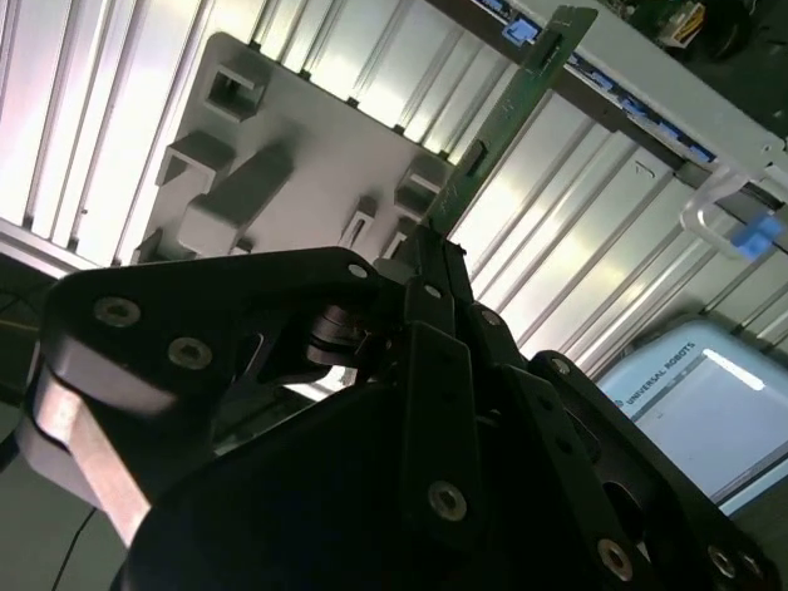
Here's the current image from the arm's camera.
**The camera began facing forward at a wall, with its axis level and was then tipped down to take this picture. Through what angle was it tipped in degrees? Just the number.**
59

